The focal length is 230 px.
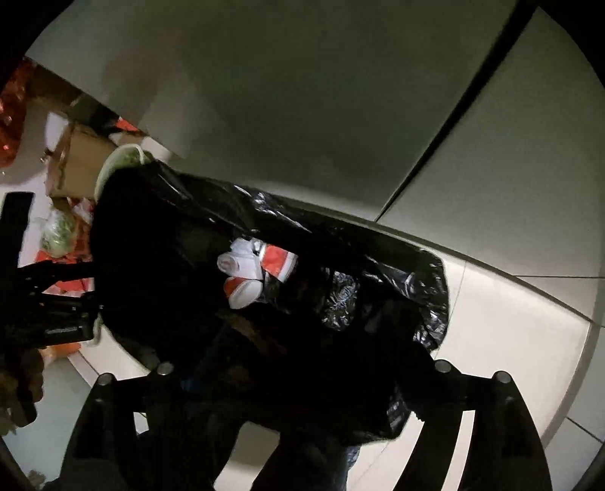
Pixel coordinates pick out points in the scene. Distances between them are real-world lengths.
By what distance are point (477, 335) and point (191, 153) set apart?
2.727 ft

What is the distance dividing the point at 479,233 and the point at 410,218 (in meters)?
0.122

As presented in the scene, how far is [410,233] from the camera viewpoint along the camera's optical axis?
447 mm

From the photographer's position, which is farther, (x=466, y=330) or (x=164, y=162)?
(x=164, y=162)

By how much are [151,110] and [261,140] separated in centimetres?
15.6

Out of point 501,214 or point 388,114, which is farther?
point 501,214

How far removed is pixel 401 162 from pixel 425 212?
0.449 ft

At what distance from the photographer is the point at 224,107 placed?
183 mm

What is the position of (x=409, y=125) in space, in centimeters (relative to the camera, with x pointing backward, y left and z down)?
(-13.9, -7.8, -10.2)

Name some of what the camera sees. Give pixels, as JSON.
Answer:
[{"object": "bag", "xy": [189, 242]}]

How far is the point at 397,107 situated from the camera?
0.404 feet

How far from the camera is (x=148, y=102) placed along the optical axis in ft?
0.570

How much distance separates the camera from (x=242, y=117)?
0.198 m

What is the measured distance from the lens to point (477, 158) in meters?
0.133

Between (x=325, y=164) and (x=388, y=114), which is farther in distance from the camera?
(x=325, y=164)

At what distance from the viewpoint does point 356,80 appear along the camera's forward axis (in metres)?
0.111

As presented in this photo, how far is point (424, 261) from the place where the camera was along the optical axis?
17.5 centimetres

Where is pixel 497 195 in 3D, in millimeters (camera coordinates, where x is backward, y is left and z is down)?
(-164, -191, -66)
